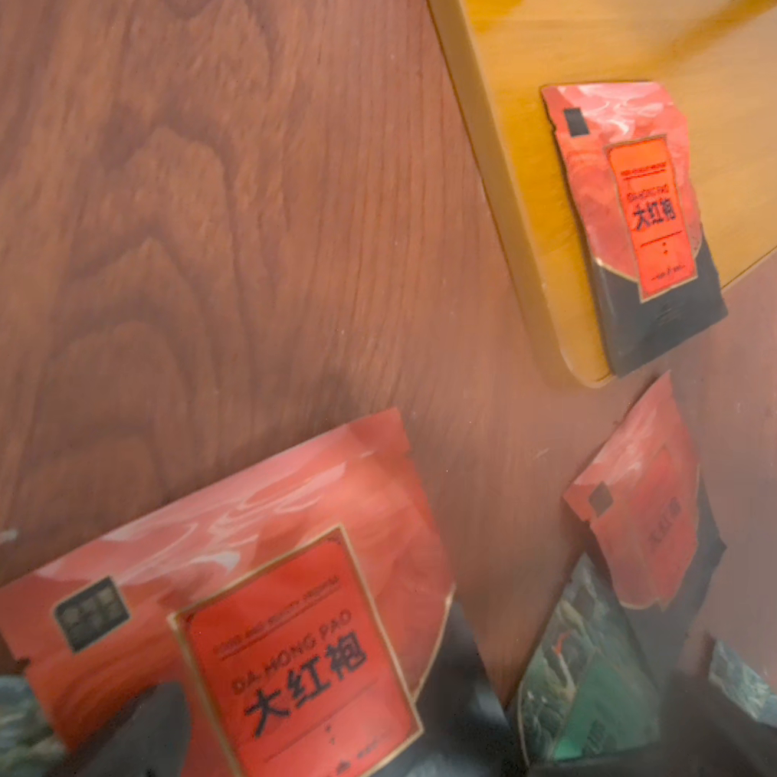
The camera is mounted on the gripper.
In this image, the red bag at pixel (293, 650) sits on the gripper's left.
